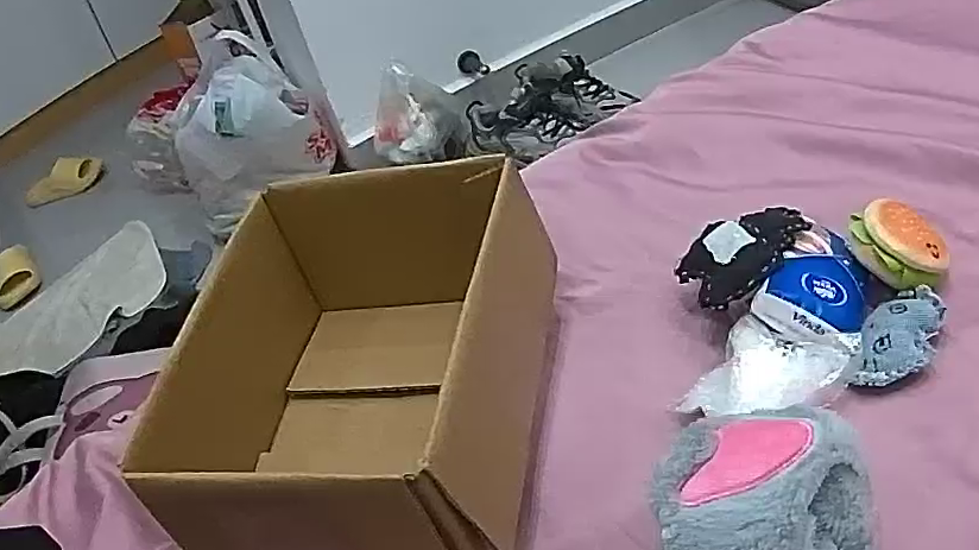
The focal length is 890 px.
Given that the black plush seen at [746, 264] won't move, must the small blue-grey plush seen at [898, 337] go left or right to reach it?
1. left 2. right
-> 1. left
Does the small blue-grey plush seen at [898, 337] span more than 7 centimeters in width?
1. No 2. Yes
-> 1. No
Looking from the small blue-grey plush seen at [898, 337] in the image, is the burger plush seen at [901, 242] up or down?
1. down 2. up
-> 2. up
